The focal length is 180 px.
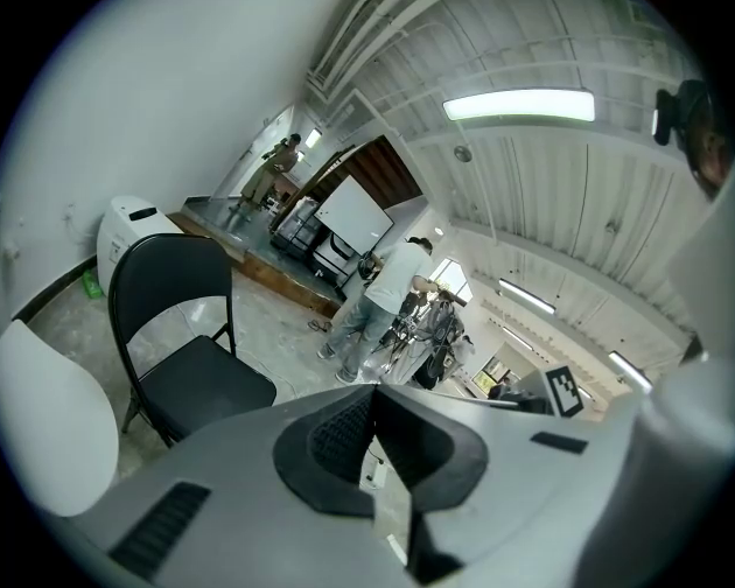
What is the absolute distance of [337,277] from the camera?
11.646 feet

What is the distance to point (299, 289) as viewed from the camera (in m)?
2.410

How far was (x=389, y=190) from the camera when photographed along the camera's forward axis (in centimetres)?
310.2

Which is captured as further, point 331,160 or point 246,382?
point 331,160

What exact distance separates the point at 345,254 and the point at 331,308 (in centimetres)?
123.5

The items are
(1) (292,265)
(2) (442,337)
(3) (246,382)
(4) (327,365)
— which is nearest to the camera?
(3) (246,382)

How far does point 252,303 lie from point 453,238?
3.634m

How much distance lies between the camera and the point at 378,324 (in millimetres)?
1654

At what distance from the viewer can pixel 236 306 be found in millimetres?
1433

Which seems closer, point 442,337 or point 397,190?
point 442,337

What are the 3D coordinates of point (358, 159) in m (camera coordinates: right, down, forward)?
(-0.163, -2.305, 2.583)

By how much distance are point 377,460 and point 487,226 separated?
348.0 centimetres

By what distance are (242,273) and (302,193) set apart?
2.524m

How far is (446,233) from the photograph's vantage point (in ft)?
10.402

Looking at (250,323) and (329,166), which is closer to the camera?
(250,323)

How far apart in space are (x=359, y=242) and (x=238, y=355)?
258.9 centimetres

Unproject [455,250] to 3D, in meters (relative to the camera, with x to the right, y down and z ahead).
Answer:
(1.956, -0.985, 3.603)

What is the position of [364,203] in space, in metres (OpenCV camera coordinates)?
(-0.057, -1.563, 2.843)

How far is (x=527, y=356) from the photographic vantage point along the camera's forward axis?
3827mm

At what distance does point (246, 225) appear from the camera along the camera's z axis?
8.578 ft

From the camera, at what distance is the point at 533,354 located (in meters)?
3.735

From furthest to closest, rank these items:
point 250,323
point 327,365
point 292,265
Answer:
point 292,265
point 327,365
point 250,323

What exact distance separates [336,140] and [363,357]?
427.1 centimetres
